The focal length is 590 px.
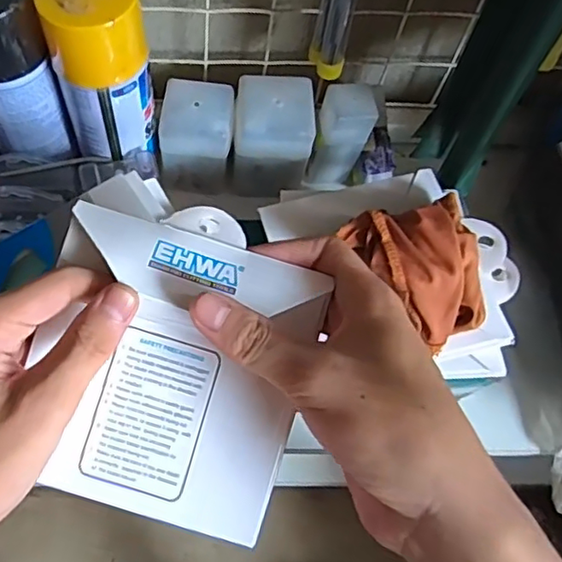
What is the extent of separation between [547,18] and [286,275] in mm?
201

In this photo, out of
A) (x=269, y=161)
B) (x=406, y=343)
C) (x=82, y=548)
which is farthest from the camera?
(x=82, y=548)

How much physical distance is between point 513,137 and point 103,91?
1.190ft

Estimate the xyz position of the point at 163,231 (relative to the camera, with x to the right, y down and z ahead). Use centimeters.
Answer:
(-5.7, -2.4, 28.0)

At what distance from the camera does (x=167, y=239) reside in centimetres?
27.7

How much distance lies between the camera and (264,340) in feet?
0.816

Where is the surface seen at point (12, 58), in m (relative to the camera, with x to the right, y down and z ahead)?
(-0.170, -0.141, 0.351)

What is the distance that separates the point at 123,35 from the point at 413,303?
0.796 ft

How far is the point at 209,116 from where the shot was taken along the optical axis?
0.447 m

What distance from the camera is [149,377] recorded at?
285 millimetres

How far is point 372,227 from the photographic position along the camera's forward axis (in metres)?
0.373

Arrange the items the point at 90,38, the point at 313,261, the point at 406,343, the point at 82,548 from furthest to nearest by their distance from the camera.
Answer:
1. the point at 82,548
2. the point at 90,38
3. the point at 313,261
4. the point at 406,343

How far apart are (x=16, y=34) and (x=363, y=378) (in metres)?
0.290

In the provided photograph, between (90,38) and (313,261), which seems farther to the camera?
(90,38)

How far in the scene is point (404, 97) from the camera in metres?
0.564

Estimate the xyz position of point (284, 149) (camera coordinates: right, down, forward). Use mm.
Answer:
(2, -105, 468)

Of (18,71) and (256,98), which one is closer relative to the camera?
(18,71)

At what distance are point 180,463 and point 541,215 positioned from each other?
37.0 centimetres

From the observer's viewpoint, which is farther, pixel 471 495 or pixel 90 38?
pixel 90 38

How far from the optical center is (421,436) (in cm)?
22.2

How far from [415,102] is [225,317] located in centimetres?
39.1

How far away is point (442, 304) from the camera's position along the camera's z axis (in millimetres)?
364

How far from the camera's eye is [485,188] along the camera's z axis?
573 millimetres
